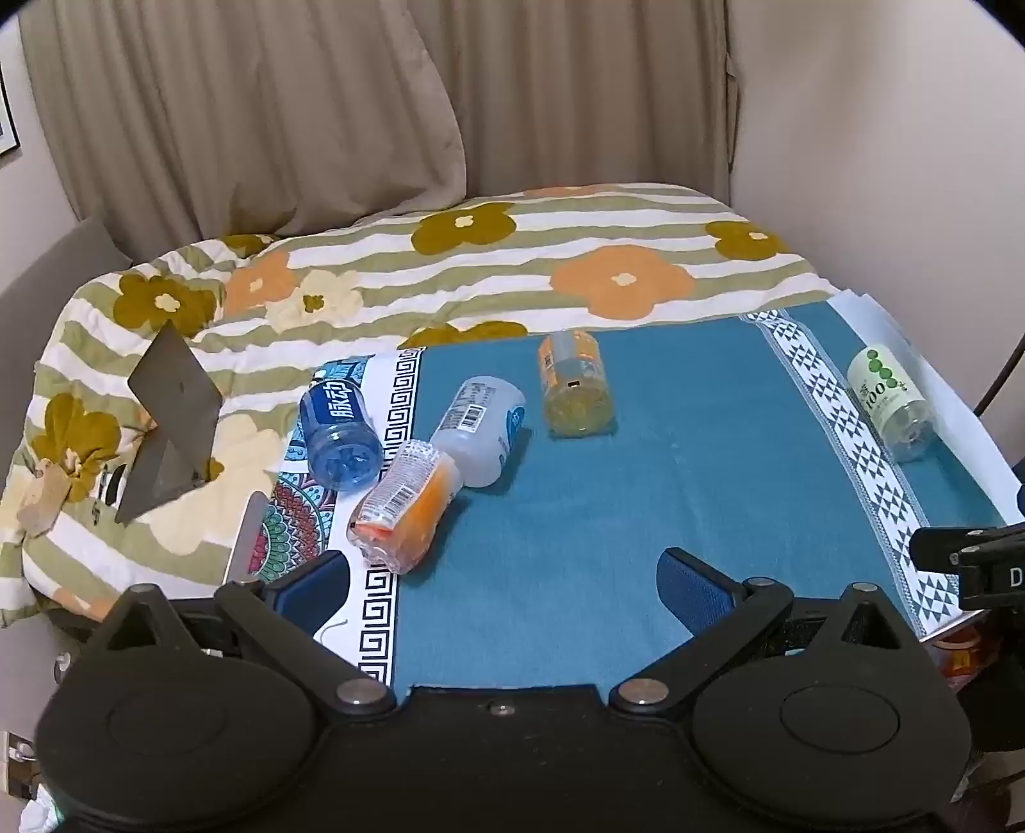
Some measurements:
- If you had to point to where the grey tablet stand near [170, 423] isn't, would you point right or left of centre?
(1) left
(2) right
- (2)
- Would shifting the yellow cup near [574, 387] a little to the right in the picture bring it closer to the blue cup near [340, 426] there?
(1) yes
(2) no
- (2)
